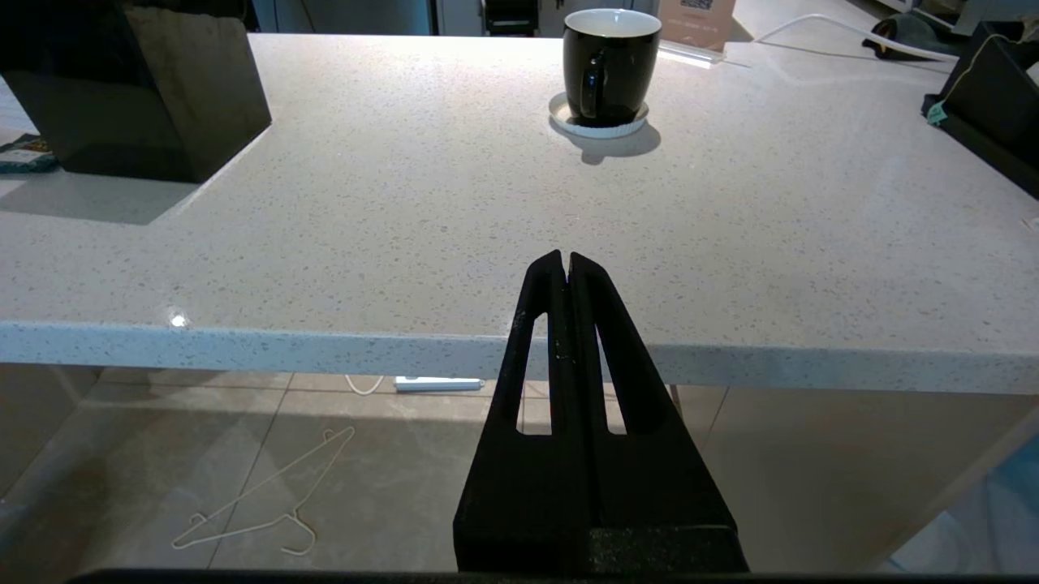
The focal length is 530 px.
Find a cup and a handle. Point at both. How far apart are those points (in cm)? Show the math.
Cup: at (611, 35), depth ~ 49.1 cm
Handle: at (593, 79), depth ~ 48.1 cm
Difference in the image plane ~ 5.0 cm
Depth difference = 49.1 - 48.1 = 1.0 cm
Total distance = sqrt(difference in the image plane**2 + depth difference**2) = sqrt(5.0**2 + 1.0**2) = 5.1 cm
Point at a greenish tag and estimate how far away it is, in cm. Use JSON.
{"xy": [936, 114], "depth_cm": 55.0}
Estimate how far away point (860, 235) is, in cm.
40.9
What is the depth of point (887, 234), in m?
0.409
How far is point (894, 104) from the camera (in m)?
0.600
